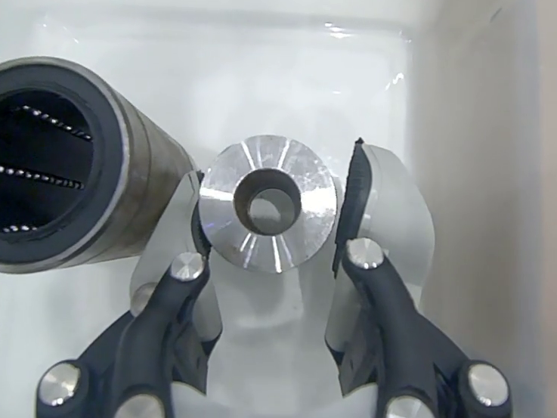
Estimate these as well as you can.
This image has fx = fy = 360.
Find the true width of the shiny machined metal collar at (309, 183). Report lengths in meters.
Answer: around 0.039 meters
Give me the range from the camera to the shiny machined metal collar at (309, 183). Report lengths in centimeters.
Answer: around 10.2 centimeters
